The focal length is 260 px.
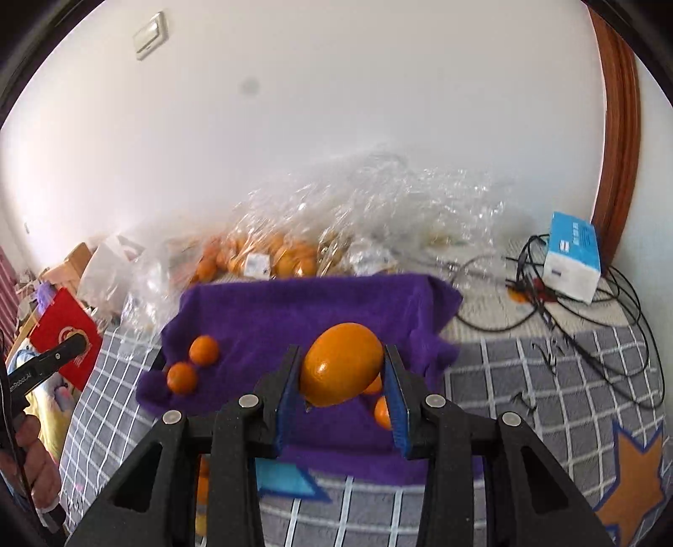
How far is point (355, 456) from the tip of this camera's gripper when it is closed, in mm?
98

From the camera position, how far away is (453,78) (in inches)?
9.94

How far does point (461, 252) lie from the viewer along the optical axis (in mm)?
337

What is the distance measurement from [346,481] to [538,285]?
328 mm

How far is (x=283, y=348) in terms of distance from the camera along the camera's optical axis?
0.958 feet

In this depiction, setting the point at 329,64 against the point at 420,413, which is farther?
the point at 329,64

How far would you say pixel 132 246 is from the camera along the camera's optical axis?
22.75 inches

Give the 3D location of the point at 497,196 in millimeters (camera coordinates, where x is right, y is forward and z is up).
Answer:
(212, 291, 122)

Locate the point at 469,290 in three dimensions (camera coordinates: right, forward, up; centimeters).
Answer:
(16.3, 30.3, -0.5)

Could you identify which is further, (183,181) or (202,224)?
(202,224)

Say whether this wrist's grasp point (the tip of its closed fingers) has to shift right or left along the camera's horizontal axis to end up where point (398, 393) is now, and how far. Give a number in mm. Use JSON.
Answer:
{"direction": "right", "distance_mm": 19}

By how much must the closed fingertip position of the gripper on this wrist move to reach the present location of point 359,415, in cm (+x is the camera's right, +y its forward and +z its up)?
(1.5, 8.7, -8.1)

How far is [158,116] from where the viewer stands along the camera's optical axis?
337mm

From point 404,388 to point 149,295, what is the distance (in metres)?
0.465

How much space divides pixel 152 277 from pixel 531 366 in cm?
57.5

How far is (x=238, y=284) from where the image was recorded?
34.7 cm

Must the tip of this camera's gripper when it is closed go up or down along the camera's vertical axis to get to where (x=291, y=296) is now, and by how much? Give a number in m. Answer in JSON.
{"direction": "up", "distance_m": 0.023}

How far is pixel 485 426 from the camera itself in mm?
64

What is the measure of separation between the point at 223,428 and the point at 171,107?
0.550m

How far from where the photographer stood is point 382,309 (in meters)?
0.299

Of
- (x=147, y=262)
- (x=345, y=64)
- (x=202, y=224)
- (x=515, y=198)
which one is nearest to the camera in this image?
(x=345, y=64)

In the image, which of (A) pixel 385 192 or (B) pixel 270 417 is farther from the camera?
(A) pixel 385 192

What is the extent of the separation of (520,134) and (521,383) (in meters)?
0.354

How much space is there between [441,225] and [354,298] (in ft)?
0.526

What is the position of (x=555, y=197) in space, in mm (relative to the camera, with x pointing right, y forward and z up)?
(377, 320, 156)

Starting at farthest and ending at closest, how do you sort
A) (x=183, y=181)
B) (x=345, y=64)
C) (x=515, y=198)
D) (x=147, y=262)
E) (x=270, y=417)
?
(x=183, y=181)
(x=147, y=262)
(x=515, y=198)
(x=345, y=64)
(x=270, y=417)

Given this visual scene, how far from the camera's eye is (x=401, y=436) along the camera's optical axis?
71mm
